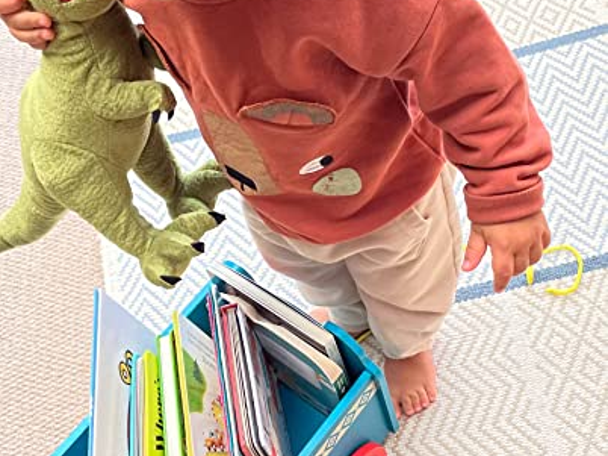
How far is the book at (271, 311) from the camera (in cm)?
93.4
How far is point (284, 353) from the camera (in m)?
0.965
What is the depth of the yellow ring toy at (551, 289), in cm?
115.6
